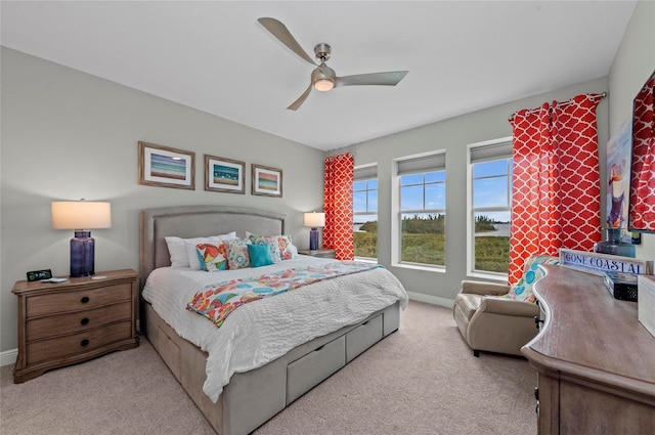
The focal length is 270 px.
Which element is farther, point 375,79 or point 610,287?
point 375,79

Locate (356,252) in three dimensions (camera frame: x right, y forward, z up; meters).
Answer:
(0.58, 5.43, -0.69)

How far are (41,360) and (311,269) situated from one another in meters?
2.33

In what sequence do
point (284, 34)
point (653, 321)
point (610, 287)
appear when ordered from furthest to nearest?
point (284, 34), point (610, 287), point (653, 321)

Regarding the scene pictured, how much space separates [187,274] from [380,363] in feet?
6.47

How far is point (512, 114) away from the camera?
11.0ft

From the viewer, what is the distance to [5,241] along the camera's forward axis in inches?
94.5

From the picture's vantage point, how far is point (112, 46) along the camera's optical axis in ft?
7.75

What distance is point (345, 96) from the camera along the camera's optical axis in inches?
128

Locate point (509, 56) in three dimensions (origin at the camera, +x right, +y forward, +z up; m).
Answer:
(1.65, 2.48, 1.46)

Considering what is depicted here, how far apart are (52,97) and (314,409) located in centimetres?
363

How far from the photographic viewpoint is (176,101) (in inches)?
135

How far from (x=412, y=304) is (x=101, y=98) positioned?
467cm

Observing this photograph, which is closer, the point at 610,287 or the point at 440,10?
the point at 610,287

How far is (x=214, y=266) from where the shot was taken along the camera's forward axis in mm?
2914

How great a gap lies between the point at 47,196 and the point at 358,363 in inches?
131

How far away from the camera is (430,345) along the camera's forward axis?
278 cm

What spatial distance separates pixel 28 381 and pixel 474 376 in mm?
3556

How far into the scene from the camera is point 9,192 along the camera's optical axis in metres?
2.42

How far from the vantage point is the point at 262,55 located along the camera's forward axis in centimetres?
247

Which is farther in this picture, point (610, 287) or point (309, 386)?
point (309, 386)

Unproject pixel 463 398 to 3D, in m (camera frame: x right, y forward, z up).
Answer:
(0.98, 1.97, -1.31)

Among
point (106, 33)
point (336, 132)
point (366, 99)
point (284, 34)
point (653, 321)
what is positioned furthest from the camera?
point (336, 132)
